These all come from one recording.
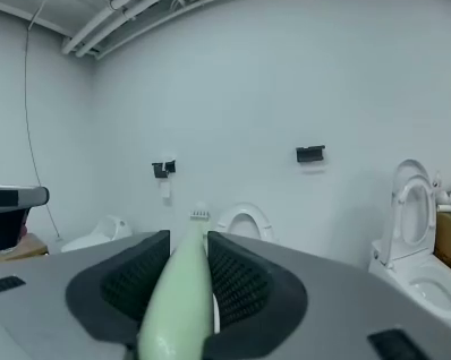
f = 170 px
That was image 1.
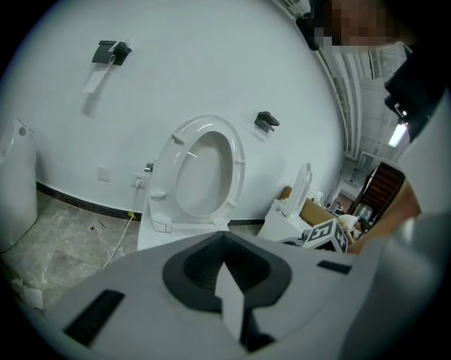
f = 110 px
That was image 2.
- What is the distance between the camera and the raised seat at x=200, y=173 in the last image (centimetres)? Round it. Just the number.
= 42
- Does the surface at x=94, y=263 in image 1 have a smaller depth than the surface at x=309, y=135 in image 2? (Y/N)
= Y
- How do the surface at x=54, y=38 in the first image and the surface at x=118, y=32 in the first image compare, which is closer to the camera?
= surface at x=54, y=38 in the first image
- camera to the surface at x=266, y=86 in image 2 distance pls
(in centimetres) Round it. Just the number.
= 66
